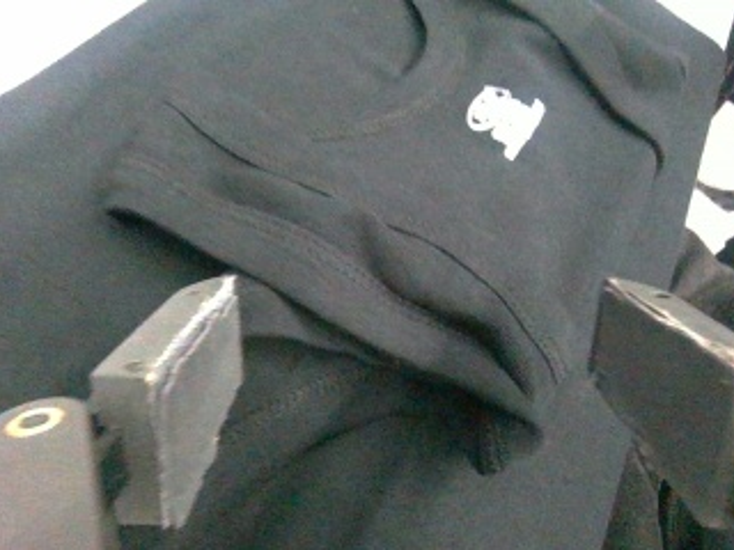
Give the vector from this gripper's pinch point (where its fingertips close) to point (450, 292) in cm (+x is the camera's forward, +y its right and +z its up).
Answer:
(2.2, 1.1, 0.2)

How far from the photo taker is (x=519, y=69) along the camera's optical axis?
188mm

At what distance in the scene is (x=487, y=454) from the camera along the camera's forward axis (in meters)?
0.13

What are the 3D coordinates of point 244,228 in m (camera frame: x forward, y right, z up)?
(0.127, -0.031, 0.012)

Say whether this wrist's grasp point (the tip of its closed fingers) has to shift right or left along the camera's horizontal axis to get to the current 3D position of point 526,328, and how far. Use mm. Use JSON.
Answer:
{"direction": "right", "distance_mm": 33}

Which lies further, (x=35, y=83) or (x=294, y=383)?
(x=35, y=83)

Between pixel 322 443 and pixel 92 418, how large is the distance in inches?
3.07

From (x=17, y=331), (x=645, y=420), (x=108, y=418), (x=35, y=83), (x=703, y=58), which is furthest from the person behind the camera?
(x=703, y=58)

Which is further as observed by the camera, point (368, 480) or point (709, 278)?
point (709, 278)

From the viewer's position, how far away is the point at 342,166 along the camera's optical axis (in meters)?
0.15

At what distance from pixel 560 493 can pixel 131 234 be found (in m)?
0.14

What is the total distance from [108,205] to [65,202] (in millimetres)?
17

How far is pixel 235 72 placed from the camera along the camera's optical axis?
0.17 meters

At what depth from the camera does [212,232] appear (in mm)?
127

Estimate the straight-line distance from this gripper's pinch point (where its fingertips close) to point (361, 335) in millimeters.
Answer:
18

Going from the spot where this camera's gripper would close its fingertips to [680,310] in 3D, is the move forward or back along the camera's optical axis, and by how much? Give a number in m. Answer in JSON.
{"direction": "back", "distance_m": 0.029}

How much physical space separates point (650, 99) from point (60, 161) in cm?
22.4

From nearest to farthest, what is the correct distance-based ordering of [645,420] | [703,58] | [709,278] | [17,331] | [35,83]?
[645,420], [17,331], [35,83], [703,58], [709,278]

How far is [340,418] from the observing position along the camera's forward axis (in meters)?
0.13

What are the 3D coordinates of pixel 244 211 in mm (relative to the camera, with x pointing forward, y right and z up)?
(129, -32, 16)

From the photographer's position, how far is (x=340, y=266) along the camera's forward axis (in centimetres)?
12.4

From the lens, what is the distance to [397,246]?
0.449 feet

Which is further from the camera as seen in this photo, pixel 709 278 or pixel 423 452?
pixel 709 278

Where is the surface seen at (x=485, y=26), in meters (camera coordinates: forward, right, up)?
(0.198, 0.047, 0.100)

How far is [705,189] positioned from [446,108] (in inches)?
54.91

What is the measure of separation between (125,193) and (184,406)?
0.270 ft

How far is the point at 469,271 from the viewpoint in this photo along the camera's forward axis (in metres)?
0.14
